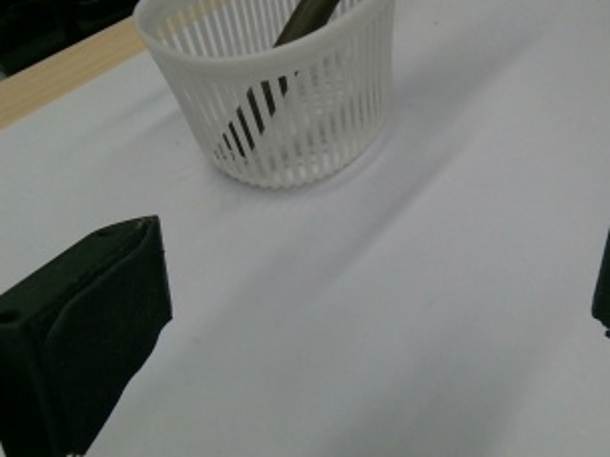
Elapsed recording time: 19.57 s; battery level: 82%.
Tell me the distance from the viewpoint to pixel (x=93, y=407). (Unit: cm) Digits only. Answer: 7.2
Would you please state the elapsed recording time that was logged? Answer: The elapsed recording time is 19.57 s.
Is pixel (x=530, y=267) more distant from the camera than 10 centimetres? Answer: yep
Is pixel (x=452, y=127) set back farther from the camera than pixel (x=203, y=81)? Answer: yep
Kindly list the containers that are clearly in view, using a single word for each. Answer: Basket
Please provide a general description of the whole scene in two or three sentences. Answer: A white slatted plastic basket stands on a plain white surface, with a dark elongated object resting inside it. Dark gripper fingers are visible at the left and right edges of the photo. A strip of light wood-coloured material and a dark area appear in the upper left corner.
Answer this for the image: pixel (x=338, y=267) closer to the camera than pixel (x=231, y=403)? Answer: nope
